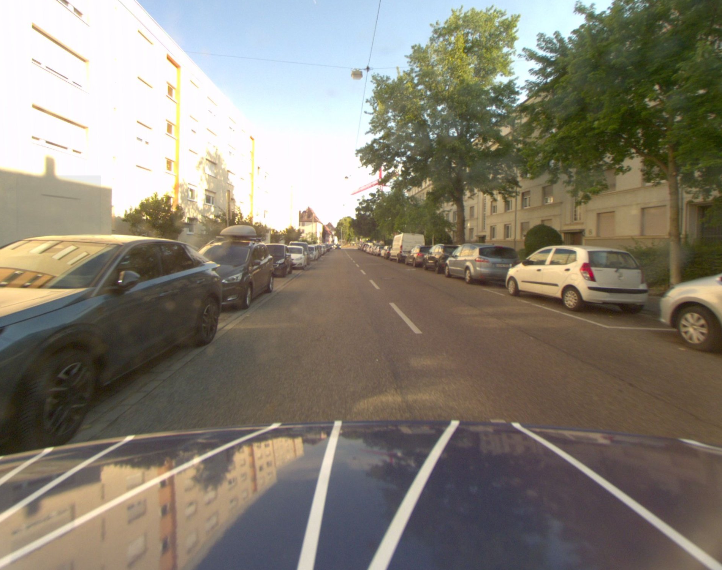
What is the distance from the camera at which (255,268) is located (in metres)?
8.75

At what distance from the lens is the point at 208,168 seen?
29.7m

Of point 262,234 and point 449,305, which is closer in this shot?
point 449,305

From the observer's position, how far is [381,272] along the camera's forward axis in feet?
63.8

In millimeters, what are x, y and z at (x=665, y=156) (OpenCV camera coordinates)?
(10089, -4311, 11841)

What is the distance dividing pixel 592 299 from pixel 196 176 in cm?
2849

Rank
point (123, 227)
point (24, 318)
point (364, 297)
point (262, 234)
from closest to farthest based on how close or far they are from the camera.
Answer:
point (24, 318) < point (364, 297) < point (123, 227) < point (262, 234)

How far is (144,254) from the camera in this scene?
4005 millimetres

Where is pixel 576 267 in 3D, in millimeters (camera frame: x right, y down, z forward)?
(4895, -438, 8285)

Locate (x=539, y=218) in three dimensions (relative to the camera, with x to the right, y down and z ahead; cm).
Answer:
(1626, -622, 3250)

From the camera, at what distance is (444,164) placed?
27548 millimetres

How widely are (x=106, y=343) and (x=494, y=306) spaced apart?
27.4 feet

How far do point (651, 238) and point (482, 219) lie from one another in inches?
997

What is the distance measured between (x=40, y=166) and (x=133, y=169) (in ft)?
30.1

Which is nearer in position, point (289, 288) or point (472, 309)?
point (472, 309)

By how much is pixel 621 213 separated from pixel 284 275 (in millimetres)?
22227

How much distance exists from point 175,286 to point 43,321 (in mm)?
1843

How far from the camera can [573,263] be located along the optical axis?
28.9 ft

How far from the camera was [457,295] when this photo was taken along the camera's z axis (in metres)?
10.9

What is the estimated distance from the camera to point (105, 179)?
46.7 ft

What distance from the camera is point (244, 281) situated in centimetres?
808

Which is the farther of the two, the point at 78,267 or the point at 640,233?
the point at 640,233

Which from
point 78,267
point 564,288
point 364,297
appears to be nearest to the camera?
point 78,267
